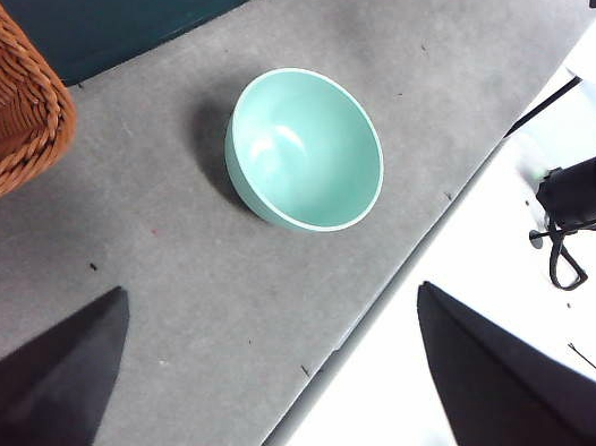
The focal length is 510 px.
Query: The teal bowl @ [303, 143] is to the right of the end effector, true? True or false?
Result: True
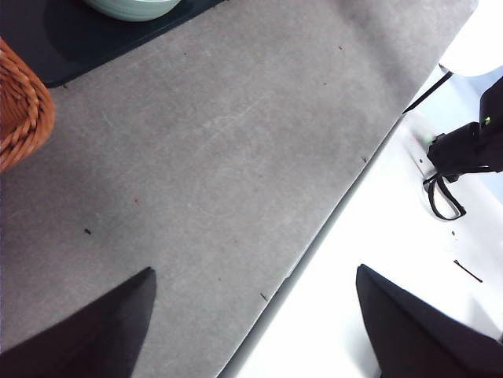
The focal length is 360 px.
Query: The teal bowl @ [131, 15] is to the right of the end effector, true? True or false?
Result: False
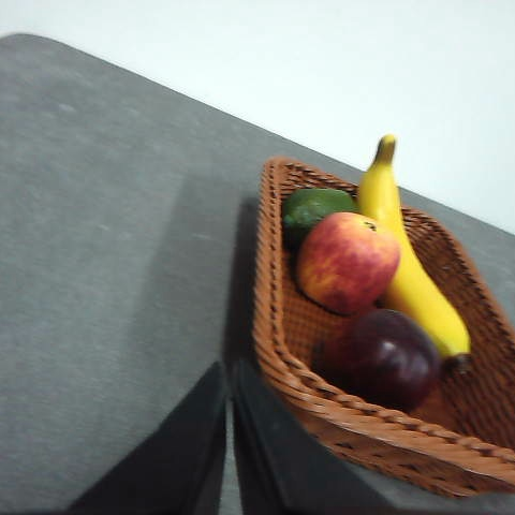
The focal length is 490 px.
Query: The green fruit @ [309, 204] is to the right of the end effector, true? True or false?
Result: True
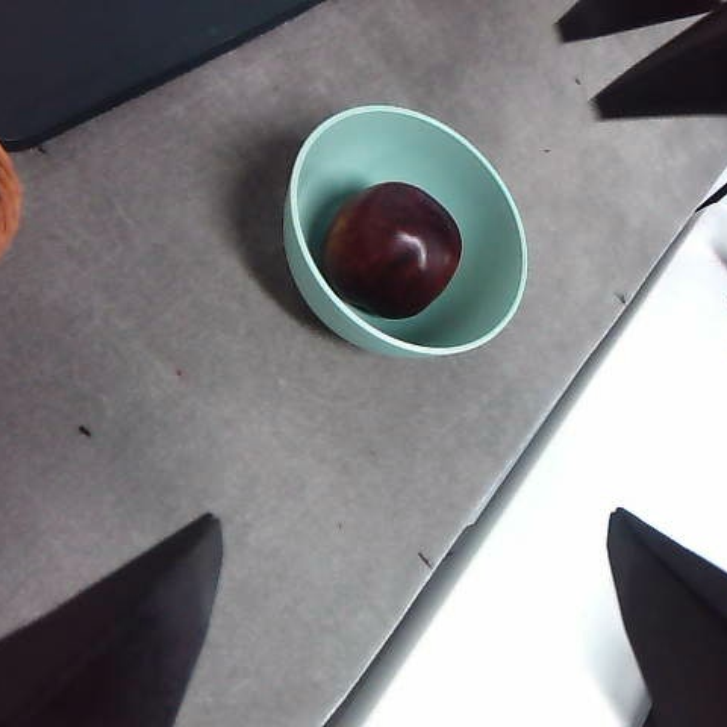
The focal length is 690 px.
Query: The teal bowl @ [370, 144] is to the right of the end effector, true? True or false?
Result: False
